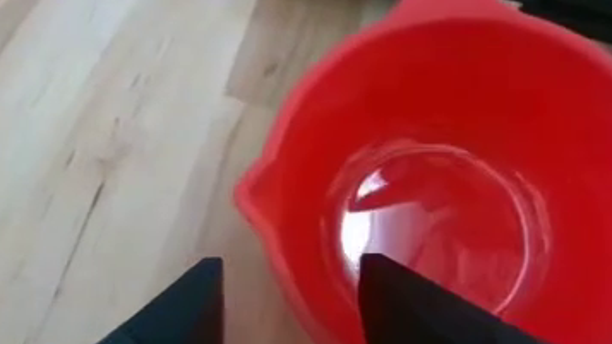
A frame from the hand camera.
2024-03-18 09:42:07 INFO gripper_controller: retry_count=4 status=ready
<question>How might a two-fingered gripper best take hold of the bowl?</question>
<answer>It should place one finger on each side of the bowl's wall and close gently at the rim.</answer>
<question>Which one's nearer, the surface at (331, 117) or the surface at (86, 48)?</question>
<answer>the surface at (331, 117)</answer>
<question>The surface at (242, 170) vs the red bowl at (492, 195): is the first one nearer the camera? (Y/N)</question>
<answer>N</answer>
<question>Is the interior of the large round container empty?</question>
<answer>Yes, there is nothing inside the container.</answer>
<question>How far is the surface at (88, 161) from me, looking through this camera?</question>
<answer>approx. 17.6 centimetres</answer>
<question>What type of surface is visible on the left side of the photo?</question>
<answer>A light wooden surface.</answer>
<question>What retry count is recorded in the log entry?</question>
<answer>4 retries.</answer>
